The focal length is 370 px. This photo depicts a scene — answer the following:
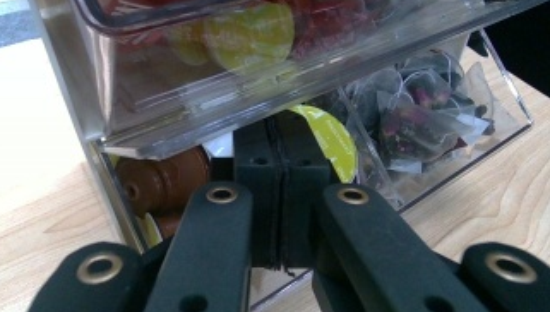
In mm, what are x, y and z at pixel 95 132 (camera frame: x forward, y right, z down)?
(124, -63, -8)

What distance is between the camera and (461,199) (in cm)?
31.5

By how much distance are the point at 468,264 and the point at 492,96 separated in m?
0.24

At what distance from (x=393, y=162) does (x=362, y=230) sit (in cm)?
17.7

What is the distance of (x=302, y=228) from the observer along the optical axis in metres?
0.09

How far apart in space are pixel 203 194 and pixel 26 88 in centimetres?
31.1

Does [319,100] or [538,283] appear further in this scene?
[319,100]

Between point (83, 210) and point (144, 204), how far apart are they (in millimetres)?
108

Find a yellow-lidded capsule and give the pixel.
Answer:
(328,139)

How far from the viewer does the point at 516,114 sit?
0.868 feet

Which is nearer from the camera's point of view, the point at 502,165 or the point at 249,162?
the point at 249,162

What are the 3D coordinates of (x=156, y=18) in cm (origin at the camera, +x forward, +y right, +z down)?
(5.9, -1.9, -2.3)

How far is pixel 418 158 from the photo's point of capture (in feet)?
0.78

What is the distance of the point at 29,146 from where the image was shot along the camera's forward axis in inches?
10.66

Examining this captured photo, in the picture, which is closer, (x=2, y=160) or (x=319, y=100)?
(x=319, y=100)

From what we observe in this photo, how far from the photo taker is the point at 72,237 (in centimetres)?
23.7

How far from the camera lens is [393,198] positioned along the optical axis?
0.21m

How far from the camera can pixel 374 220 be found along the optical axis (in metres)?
0.07
